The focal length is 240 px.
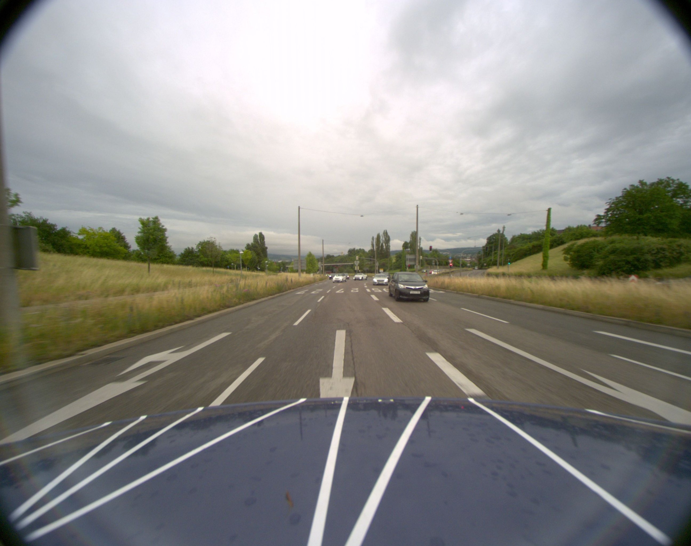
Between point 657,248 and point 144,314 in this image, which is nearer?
point 144,314

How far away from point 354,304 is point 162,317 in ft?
24.5

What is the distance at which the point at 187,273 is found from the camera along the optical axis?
92.9 ft

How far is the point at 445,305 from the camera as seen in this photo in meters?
11.5

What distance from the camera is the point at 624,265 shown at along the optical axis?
26.6m

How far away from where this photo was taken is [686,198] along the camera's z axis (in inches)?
1506

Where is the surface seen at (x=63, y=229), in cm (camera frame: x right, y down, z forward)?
(-5496, -904, 4712)

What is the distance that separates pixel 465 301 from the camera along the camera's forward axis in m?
13.2

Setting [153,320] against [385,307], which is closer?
[153,320]

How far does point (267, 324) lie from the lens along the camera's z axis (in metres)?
8.23

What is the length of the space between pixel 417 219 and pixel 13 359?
38.3 meters

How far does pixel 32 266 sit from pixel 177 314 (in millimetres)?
3640

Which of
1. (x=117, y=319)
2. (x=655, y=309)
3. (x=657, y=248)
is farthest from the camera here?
(x=657, y=248)

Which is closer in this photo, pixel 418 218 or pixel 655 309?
pixel 655 309

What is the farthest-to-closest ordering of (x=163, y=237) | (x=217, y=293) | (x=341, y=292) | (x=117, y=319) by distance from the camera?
(x=163, y=237) > (x=341, y=292) > (x=217, y=293) > (x=117, y=319)

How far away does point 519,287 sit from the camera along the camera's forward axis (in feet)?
44.4

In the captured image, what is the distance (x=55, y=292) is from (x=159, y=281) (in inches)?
237

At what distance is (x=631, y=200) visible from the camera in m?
41.3

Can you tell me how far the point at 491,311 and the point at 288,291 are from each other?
605 inches

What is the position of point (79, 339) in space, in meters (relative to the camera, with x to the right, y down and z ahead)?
(-5.61, 1.34, 5.08)

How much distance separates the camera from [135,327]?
19.6 feet

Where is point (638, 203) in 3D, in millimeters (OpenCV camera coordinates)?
(46294, -11465, 38572)

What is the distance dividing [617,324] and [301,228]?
35.0m
